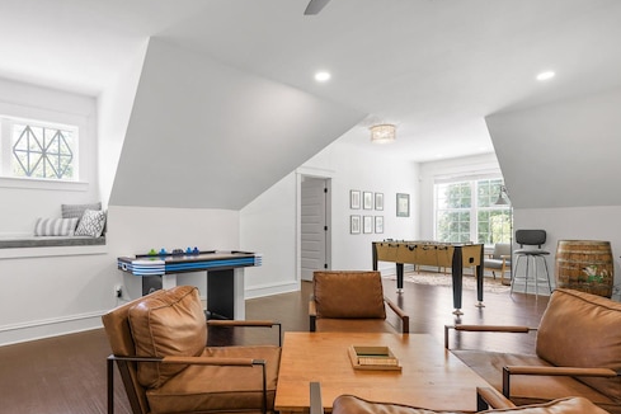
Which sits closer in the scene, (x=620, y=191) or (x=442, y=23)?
(x=442, y=23)

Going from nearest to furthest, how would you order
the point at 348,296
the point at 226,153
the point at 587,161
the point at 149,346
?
the point at 149,346 < the point at 348,296 < the point at 226,153 < the point at 587,161

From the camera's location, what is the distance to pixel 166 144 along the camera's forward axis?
373 centimetres

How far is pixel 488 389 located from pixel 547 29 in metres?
2.97

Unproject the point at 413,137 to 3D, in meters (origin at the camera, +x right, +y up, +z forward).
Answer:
(1.81, 1.21, 6.63)

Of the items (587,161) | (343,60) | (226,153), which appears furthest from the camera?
(587,161)

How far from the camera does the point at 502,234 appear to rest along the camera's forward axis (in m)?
7.96

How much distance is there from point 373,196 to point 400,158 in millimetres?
1322

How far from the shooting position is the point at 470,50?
3.38 meters

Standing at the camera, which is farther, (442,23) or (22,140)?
(22,140)

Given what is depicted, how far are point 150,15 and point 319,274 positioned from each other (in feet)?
7.67

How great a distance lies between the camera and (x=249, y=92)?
3.80 metres

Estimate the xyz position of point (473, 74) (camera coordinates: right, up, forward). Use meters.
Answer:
(1.66, 1.35, 3.93)

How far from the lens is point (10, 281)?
3242 mm

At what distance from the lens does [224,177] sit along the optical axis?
15.0ft

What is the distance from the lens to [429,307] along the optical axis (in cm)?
495

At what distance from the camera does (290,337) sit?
2.05 metres

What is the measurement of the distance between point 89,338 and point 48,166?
2.14 metres

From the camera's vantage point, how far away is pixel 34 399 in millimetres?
2154

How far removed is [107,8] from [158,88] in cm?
78

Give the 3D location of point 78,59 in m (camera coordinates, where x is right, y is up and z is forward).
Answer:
(-2.23, 1.41, 3.34)

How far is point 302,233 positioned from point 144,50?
4.72 metres

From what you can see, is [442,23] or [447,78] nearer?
[442,23]
